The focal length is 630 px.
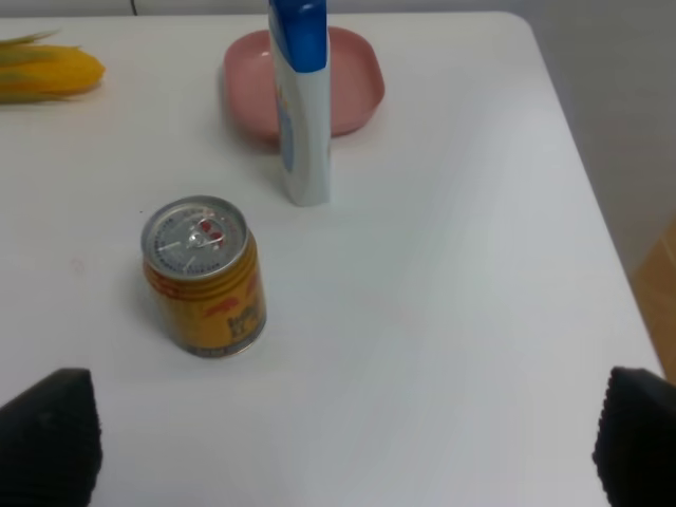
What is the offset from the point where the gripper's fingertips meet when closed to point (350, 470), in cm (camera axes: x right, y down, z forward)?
(0.4, 9.1, 24.6)

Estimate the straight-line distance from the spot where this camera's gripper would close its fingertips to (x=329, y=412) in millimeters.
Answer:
275

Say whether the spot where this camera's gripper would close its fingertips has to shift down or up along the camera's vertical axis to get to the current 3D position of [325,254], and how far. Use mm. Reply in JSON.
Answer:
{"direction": "up", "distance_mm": 33}

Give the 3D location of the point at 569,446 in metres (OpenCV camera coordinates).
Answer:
(0.137, 0.110, 0.376)

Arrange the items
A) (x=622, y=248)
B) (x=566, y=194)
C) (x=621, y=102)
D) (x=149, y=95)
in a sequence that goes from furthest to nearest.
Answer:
(x=622, y=248) → (x=621, y=102) → (x=149, y=95) → (x=566, y=194)

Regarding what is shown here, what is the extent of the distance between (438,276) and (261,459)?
17.4cm

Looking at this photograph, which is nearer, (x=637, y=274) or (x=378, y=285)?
(x=378, y=285)

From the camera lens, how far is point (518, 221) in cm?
47.9

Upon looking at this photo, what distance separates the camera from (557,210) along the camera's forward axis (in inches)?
19.11

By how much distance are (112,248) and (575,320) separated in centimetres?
32.5

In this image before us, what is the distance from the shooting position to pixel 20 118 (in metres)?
0.54

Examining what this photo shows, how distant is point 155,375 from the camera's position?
401 millimetres

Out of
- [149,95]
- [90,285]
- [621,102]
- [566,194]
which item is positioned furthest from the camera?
[621,102]

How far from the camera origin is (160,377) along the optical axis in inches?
15.75

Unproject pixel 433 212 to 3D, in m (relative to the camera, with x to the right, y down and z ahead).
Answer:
(0.074, -0.034, 0.484)

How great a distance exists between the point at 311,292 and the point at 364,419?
0.10 metres

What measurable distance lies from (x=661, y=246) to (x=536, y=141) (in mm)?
941

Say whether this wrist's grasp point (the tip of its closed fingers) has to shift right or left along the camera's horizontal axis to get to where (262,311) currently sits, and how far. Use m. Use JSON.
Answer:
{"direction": "left", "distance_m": 0.052}

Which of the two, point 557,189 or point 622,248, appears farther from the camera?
point 622,248

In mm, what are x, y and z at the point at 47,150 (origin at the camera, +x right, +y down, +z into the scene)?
(-233, -86, 518)

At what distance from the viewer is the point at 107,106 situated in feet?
1.81

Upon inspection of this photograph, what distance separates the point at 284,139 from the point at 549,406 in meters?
0.24

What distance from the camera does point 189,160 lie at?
20.22 inches

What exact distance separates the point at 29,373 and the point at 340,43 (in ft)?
1.24

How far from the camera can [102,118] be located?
541 mm

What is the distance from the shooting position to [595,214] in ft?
1.59

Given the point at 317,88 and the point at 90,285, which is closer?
the point at 317,88
